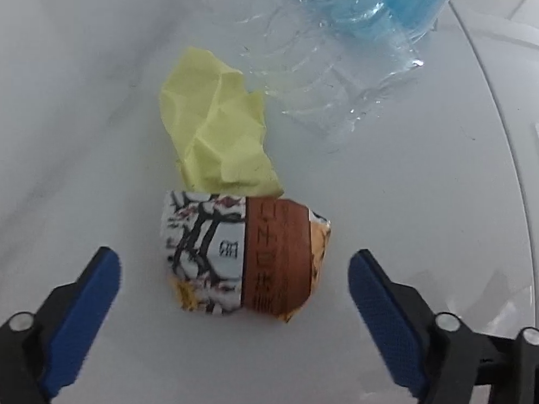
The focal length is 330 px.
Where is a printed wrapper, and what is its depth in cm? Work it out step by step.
Location: (234, 251)
Edge pixels: (164, 248), (321, 263)
Span in the image = sqrt((321 - 164)**2 + (263 - 248)**2) = 158 px
Real span ~ 5.9 cm
Distance from the camera = focal length * real span / span in the image = 330 * 5.9 / 158 = 12.3 cm
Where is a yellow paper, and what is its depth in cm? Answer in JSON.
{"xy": [213, 121], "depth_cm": 13.0}
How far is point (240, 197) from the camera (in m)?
0.119
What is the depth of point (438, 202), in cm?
14.4
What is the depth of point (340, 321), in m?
0.127
